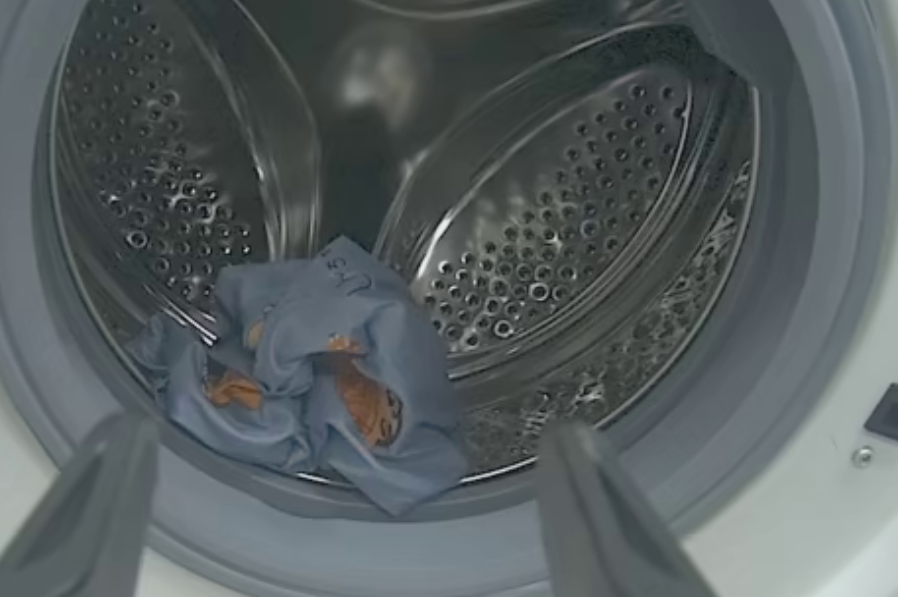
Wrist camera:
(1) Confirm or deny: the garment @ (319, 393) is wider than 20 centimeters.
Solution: no
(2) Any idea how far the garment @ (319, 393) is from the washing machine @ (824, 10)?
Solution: 26.5 centimeters
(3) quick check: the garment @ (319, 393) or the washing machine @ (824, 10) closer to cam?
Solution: the washing machine
